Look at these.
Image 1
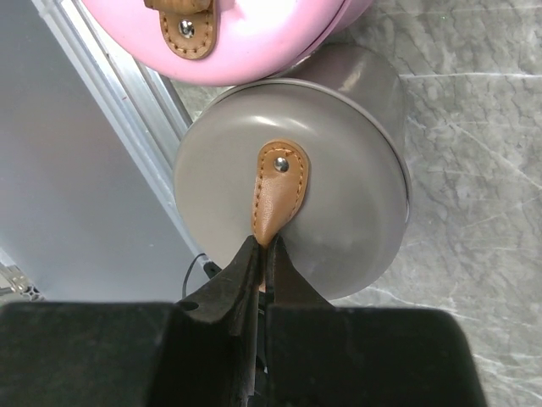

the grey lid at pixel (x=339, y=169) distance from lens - 12.2 cm
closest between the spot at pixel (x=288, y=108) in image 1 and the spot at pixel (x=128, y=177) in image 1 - the spot at pixel (x=288, y=108) in image 1
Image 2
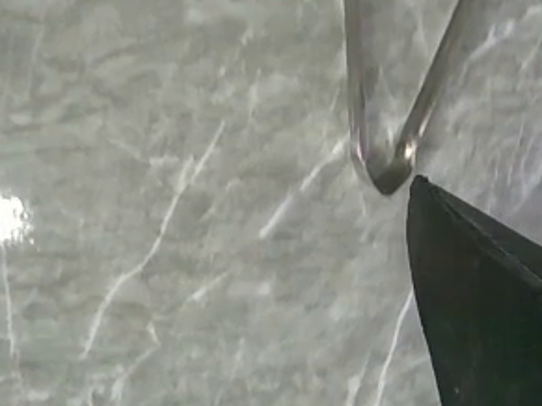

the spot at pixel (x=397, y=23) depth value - 33.5 cm
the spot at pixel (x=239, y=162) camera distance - 34.4 cm
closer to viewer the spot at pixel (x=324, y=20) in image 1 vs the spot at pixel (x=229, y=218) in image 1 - the spot at pixel (x=324, y=20) in image 1
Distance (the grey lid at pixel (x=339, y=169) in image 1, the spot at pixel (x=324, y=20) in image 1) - 4.9 cm
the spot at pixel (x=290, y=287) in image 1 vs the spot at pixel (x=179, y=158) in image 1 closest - the spot at pixel (x=290, y=287) in image 1
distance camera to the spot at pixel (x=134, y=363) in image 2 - 36.2 cm
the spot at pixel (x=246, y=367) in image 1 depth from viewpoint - 7.2 cm
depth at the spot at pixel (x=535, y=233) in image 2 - 36.6 cm
